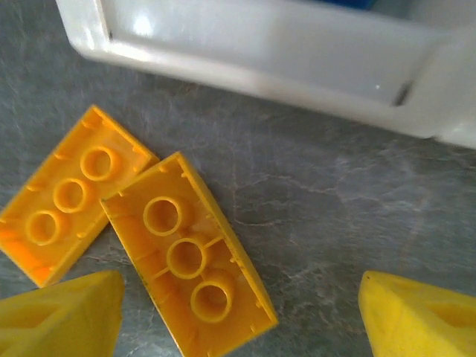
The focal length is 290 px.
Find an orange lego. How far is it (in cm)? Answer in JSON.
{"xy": [55, 217], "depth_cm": 10.8}
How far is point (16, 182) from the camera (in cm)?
12.4
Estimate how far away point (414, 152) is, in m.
0.114
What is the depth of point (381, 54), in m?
0.075
